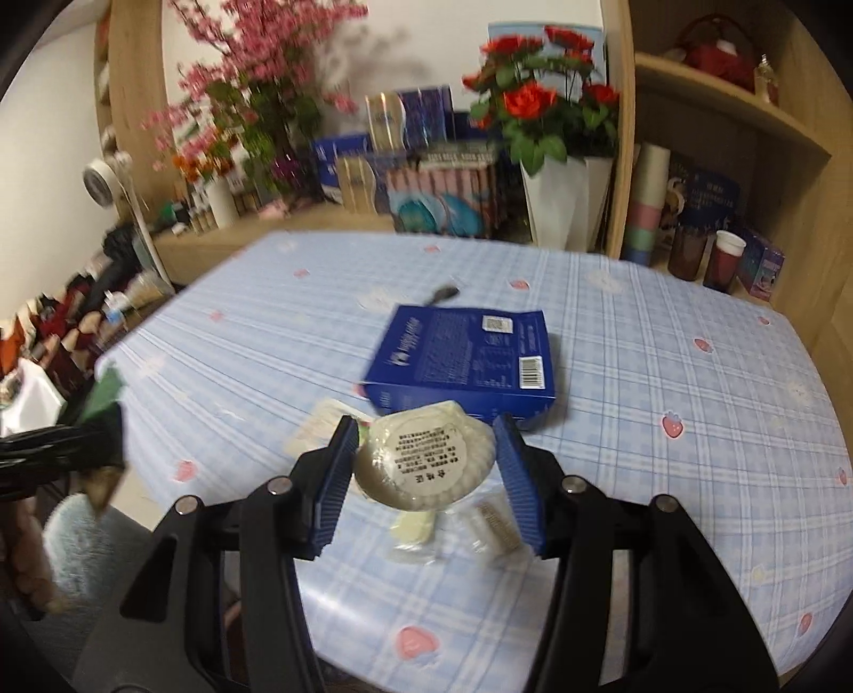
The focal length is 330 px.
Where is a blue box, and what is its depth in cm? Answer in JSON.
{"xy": [484, 359], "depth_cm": 27.3}
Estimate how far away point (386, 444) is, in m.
0.107
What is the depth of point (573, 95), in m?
0.441
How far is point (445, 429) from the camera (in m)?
0.107
